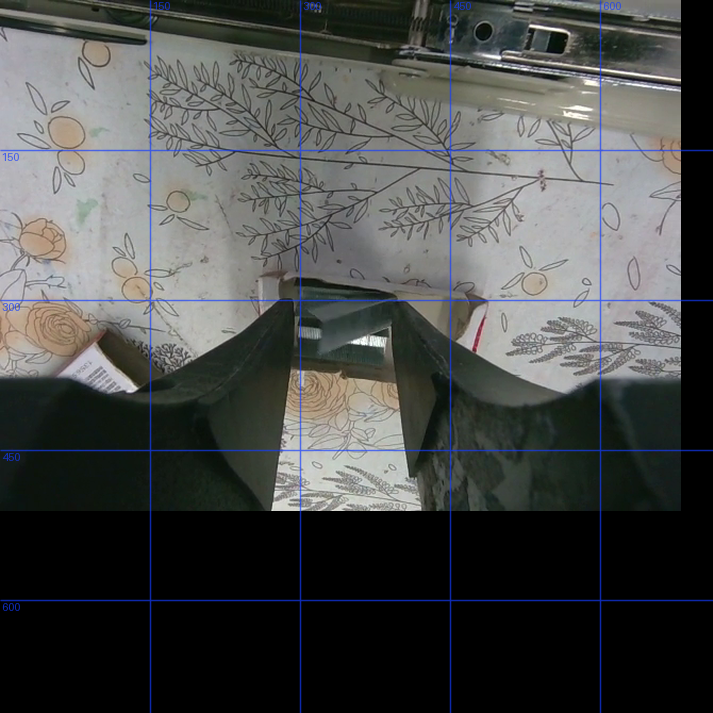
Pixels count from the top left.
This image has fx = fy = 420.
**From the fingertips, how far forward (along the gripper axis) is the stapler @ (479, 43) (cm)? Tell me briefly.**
About 2.3 centimeters along the axis.

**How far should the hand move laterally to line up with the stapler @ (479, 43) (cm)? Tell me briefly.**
For the stapler @ (479, 43): 3.3 centimeters to the right.

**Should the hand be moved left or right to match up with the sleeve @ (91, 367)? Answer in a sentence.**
That's left.

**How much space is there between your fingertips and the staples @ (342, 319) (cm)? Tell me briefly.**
About 0.3 centimeters from the staples @ (342, 319).

